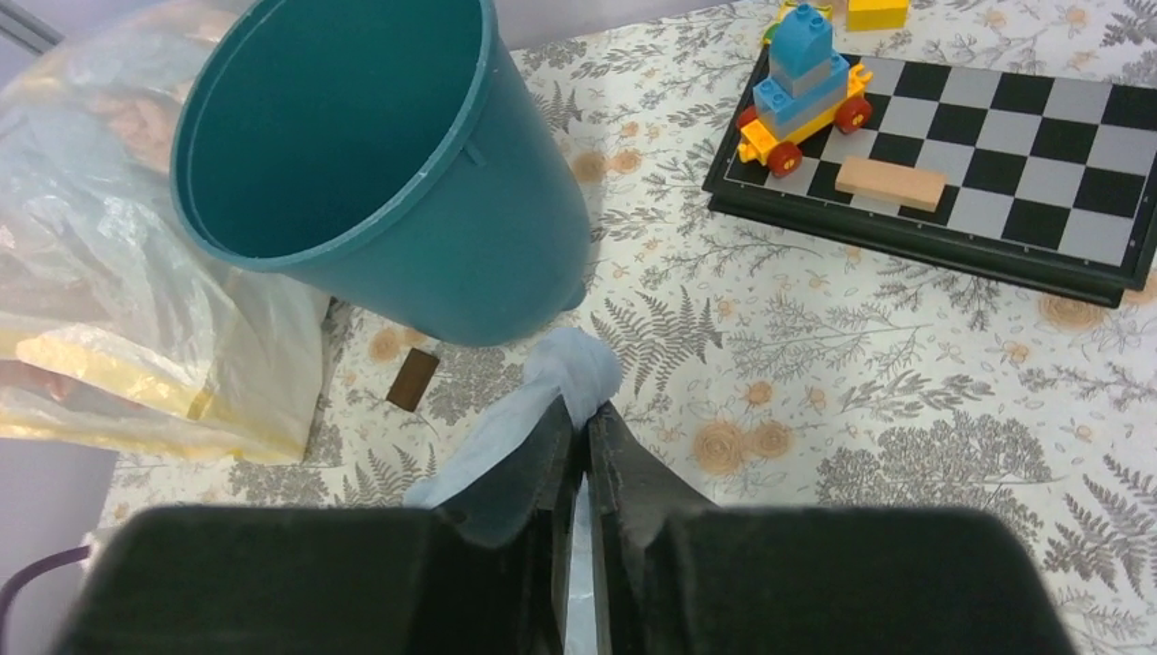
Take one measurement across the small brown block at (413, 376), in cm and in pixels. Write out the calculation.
Physical span ≈ 5.7 cm
Edge pixels: (399, 405), (425, 354)
Span in pixels = √((425 - 399)² + (405 - 354)²) = 57 px
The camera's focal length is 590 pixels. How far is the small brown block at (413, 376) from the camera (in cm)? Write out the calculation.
Distance = focal length × physical span / span in pixels = 590 × 5.7 / 57 = 59.0 cm
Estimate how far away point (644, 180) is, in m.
0.59
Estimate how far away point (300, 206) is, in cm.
47.6
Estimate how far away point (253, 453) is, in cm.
63.0
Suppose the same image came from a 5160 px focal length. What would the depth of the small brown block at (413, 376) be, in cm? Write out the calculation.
Distance = focal length × physical span / span in pixels = 5160 × 5.7 / 57 = 516.0 cm
